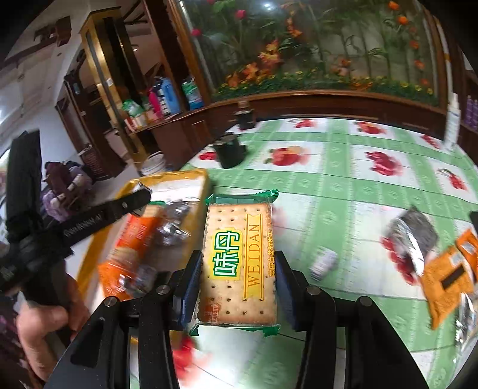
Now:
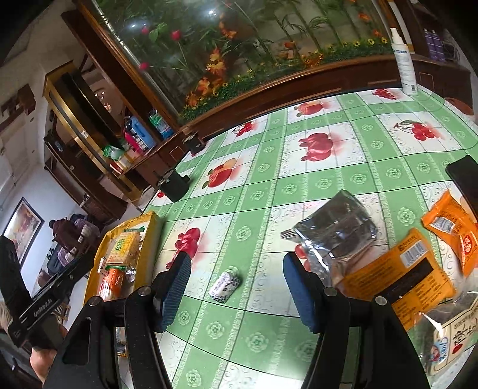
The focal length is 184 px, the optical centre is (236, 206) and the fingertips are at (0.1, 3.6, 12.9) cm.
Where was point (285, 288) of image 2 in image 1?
[378, 272]
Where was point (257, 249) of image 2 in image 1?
[346, 234]
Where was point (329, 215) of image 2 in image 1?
[420, 222]
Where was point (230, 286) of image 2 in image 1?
[326, 265]
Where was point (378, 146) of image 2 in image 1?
[427, 180]
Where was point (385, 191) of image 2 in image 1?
[434, 215]
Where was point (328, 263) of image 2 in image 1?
[424, 257]
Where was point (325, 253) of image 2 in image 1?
[423, 249]
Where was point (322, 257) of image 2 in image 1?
[421, 251]
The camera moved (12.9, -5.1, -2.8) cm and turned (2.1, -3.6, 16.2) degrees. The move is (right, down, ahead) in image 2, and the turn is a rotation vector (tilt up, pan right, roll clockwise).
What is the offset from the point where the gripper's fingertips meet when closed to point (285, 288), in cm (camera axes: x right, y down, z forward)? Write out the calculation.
Match in image 1: (378, 272)
Lens distortion: too large to triangulate
Depth ~ 16.3 cm
Right of the camera ~ 4.9 cm
Down from the camera ~ 8.0 cm
Offset = (right, down, depth) - fingertips = (4.9, 8.0, 16.3) - (0.1, 3.6, 12.9) = (4.8, 4.4, 3.4) cm
Would closing now pinch that exact spot? no
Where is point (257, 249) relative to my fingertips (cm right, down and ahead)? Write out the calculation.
Match in image 1: (346, 234)
Lens distortion: too large to triangulate
Depth ~ 21.5 cm
Right of the camera = (x - centre x) * depth / focal length = (257 - 236) * 21.5 / 184 = 2.5 cm
Down from the camera = (y - centre y) * depth / focal length = (249 - 206) * 21.5 / 184 = 5.0 cm
Offset = (right, down, depth) - fingertips = (2.5, 5.0, 21.5) - (0.1, 3.6, 12.9) = (2.4, 1.4, 8.6) cm
Would closing now pinch that exact spot? no
